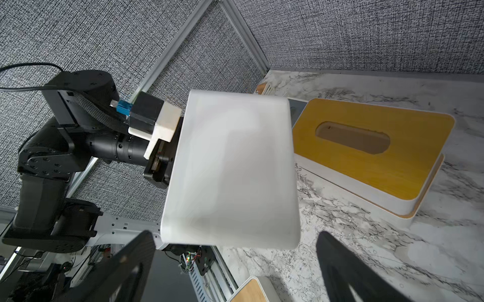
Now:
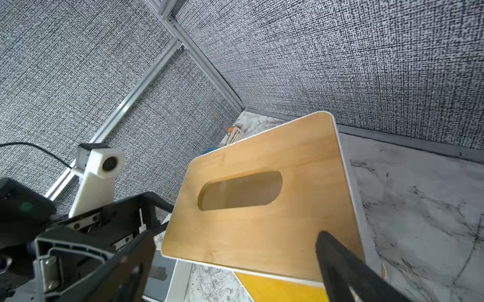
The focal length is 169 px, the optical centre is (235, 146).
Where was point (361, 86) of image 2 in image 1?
[412, 25]
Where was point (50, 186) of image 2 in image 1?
hidden
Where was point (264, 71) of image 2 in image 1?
[306, 20]
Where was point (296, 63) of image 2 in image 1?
[347, 6]
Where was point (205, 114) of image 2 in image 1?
[233, 73]
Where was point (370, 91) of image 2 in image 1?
[420, 29]
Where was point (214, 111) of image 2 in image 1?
[241, 70]
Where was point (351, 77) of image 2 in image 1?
[404, 16]
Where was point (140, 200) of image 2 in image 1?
moved
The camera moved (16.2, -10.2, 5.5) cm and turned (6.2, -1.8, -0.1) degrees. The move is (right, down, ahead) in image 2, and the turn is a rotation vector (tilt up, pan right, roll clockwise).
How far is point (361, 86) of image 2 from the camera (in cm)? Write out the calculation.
Match in image 1: (412, 25)
Lens distortion: small, but non-square pixels can throw off triangulation
Estimated depth ≈ 34.4 cm
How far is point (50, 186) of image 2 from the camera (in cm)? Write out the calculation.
Match in image 1: hidden, so can't triangulate
Estimated depth ≈ 59.9 cm
